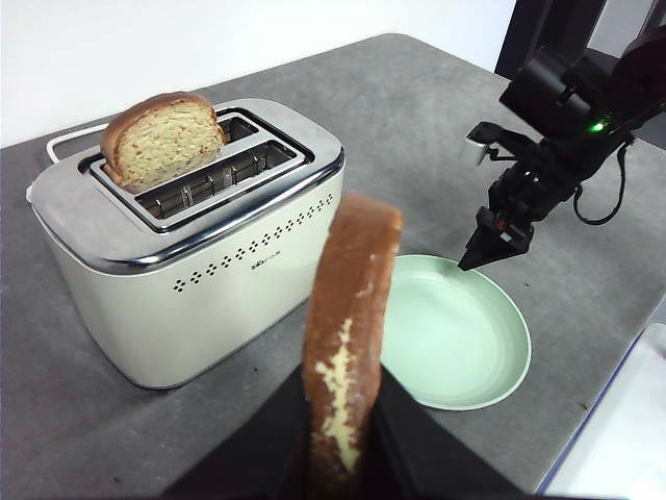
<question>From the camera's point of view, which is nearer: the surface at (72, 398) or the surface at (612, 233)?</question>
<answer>the surface at (72, 398)</answer>
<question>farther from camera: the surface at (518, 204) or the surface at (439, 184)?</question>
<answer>the surface at (439, 184)</answer>
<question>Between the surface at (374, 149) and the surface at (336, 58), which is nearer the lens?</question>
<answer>the surface at (374, 149)</answer>
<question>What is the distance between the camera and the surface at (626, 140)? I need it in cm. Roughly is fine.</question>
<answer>43cm</answer>
